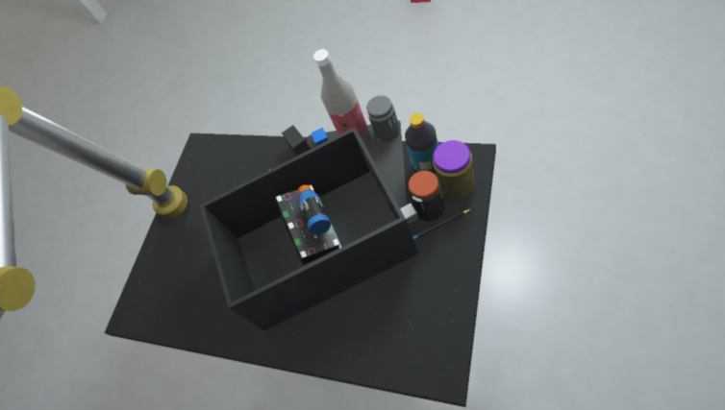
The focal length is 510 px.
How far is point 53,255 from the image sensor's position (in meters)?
2.294

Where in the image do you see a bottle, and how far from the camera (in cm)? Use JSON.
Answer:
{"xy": [421, 143], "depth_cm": 108.8}

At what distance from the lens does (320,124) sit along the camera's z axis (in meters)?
2.284

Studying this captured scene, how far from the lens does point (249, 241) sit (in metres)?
1.228

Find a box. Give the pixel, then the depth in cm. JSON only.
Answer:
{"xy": [295, 140], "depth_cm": 126.6}

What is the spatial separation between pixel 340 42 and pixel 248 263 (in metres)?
1.618

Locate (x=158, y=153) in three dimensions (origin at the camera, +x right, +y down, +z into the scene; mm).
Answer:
(-992, -252, 2446)

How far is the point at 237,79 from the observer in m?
2.561

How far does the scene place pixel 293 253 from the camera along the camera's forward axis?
1.183 m

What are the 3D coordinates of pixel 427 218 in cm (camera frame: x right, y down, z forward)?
(14.4, 3.0, 112.4)

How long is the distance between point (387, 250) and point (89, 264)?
173.2cm

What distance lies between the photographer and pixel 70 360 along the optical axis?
2.008m

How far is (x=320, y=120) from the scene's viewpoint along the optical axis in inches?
90.36

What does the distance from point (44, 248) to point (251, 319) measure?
1.793 meters

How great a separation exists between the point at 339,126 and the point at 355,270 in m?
0.355

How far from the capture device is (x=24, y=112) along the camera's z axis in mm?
901

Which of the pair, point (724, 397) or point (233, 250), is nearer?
point (233, 250)

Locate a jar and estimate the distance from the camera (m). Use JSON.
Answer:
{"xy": [426, 196], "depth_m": 1.044}

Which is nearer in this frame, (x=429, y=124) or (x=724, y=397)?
(x=429, y=124)
